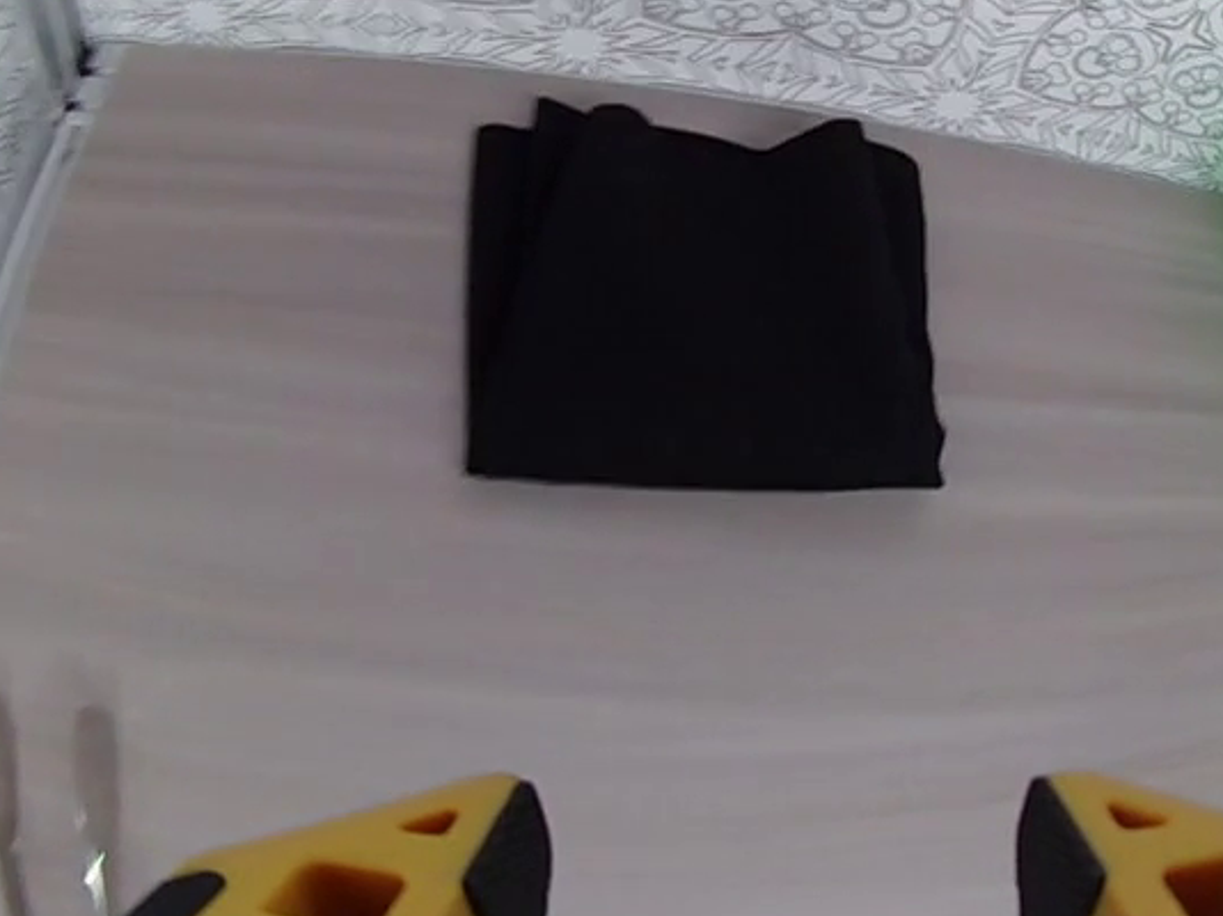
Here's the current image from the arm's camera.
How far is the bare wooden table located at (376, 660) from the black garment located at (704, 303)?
22.1 cm
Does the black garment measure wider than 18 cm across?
Yes
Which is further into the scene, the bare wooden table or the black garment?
The black garment
